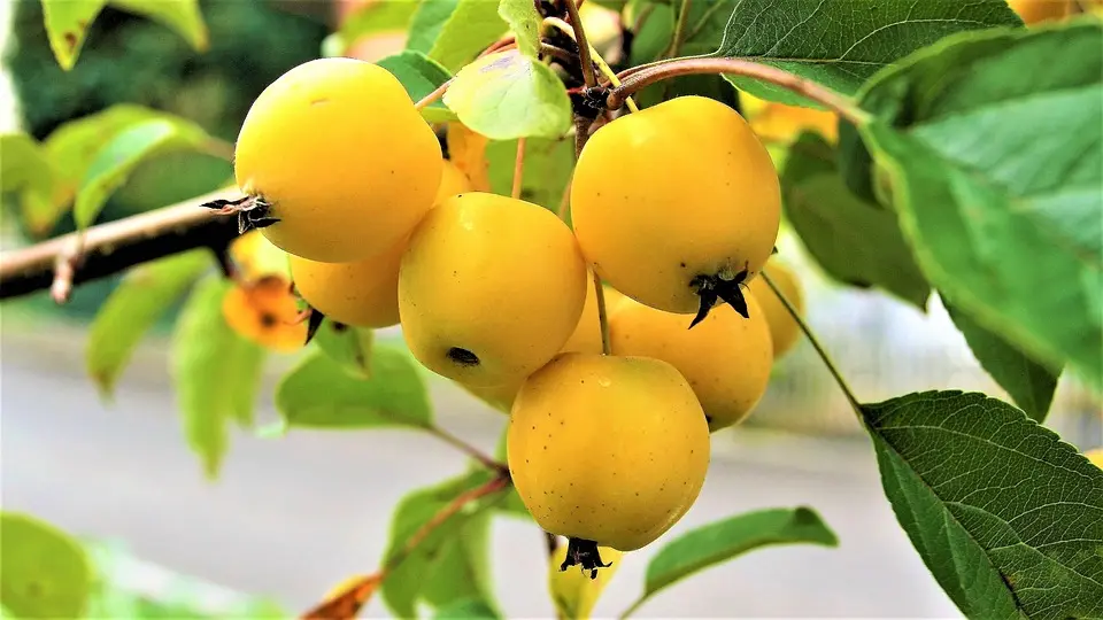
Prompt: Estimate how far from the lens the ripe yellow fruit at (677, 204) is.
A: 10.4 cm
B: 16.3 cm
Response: B

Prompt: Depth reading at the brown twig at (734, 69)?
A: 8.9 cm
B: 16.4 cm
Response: B

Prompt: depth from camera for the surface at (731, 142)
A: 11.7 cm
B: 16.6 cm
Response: B

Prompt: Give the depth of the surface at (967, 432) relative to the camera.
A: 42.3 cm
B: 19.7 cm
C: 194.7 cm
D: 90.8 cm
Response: B

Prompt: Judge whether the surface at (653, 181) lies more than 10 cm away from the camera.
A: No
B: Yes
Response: B

